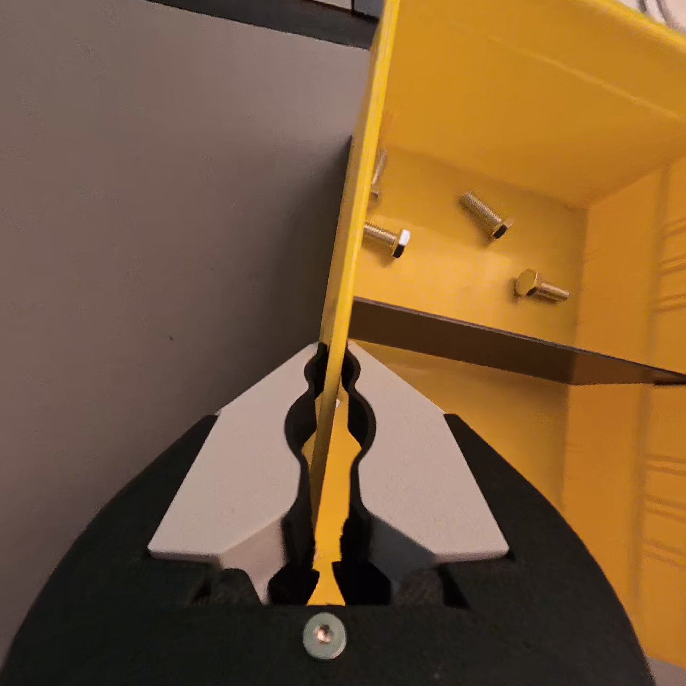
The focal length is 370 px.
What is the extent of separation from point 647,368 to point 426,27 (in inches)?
7.70

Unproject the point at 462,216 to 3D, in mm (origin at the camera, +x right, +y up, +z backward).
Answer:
(78, 81, -254)

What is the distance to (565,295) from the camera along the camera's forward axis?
0.255 m

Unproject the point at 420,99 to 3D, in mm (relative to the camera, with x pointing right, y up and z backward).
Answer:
(43, 134, -222)

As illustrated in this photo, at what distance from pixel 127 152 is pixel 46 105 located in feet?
0.144

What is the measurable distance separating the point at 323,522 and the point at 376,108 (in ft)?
0.636

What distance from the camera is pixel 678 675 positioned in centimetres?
25.6

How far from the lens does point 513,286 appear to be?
25.7 centimetres

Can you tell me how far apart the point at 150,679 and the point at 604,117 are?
29.3 centimetres

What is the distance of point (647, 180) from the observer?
248mm

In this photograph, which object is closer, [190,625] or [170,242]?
[190,625]

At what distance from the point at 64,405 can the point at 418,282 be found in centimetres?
21.0

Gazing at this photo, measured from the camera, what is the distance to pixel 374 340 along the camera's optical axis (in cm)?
20.7

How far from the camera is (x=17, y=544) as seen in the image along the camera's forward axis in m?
0.171

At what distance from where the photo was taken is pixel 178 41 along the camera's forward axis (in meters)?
0.231

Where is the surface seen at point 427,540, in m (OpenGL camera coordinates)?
(0.015, -0.035, -0.063)

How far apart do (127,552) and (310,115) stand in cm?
25.7

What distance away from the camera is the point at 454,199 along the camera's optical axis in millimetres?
254

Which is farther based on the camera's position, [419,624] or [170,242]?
[170,242]

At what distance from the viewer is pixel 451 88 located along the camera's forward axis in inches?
8.44
